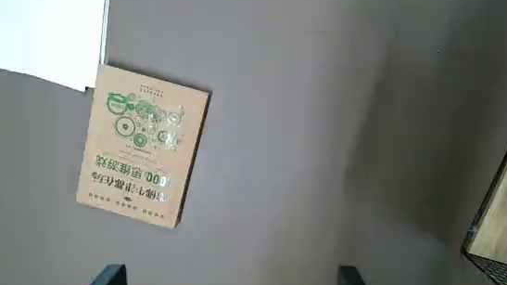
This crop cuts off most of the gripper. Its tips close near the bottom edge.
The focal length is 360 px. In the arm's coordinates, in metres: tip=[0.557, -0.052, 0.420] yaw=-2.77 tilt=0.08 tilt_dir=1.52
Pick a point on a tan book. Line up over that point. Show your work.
Tan book: at (145, 121)
Going straight down, the gripper lands at: (261, 133)
Gap right in the picture ≈ -0.178 m
Gap up in the picture ≈ 0.022 m
Picture right, in the arm's axes = (cos(yaw), sin(yaw)) = (cos(-2.77), sin(-2.77)) = (-0.932, -0.363)
Picture up, in the arm's axes = (-sin(yaw), cos(yaw)) = (0.363, -0.932)
Move = gap right · picture right + gap up · picture up = -0.178 · (-0.932, -0.363) + 0.022 · (0.363, -0.932) = (0.174, 0.044) m
New position = tip + move = (0.557, -0.052) + (0.174, 0.044) = (0.731, -0.008) m
Distance to move = √(0.174² + 0.044²) = 0.179 m
Lined up before the move (within 0.02 m)? 0.179 ≥ 0.02, so no
